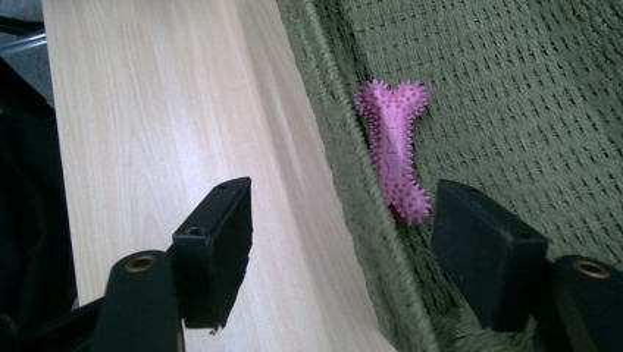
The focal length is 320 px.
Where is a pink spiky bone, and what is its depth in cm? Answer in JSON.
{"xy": [394, 150], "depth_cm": 24.1}
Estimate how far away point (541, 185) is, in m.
0.255
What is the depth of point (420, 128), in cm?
27.5
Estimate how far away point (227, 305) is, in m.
0.077
